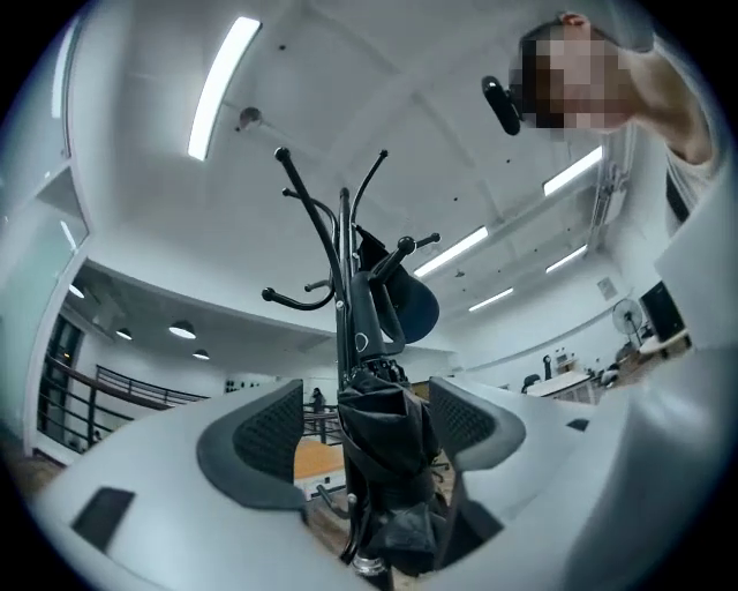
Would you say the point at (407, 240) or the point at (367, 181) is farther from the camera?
the point at (367, 181)
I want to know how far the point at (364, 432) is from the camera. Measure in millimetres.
96 millimeters
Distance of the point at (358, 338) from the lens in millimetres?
192 millimeters
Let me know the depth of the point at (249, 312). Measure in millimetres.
2003 millimeters
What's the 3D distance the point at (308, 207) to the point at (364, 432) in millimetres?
276 millimeters
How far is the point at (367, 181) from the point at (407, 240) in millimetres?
294 millimeters
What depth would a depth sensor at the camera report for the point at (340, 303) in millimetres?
248 millimeters
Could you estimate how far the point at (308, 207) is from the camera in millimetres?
236 millimeters
